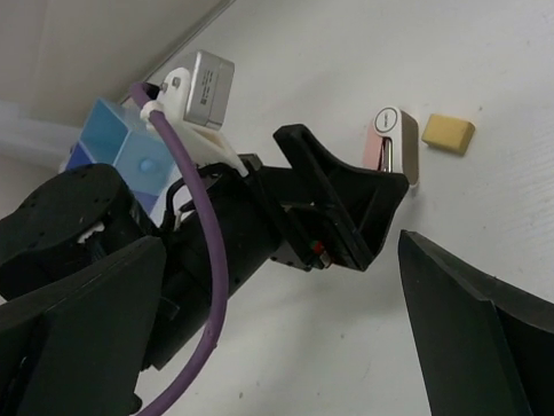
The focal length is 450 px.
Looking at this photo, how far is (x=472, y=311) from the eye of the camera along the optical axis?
3.45 inches

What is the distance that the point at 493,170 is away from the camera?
0.30 metres

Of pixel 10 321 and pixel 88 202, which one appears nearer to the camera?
pixel 10 321

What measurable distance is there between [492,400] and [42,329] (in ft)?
0.26

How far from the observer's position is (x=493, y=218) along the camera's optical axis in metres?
0.30

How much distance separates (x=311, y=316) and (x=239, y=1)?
427 mm

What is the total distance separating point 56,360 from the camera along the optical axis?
0.283 ft

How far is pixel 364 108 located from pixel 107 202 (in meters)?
0.26

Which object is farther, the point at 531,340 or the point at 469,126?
the point at 469,126

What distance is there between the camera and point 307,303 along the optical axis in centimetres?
39.6

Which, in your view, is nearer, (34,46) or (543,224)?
(543,224)

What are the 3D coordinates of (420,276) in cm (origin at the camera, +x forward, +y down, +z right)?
(12.4, 1.9, 4.0)

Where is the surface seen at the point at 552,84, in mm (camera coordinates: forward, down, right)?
(287, -82, 183)

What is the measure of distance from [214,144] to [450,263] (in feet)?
0.57

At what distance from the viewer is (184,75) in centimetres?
24.4

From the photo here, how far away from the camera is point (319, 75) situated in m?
0.45

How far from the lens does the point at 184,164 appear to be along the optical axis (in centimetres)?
22.5

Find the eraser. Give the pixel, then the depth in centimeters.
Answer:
(448, 133), 31.9 centimeters
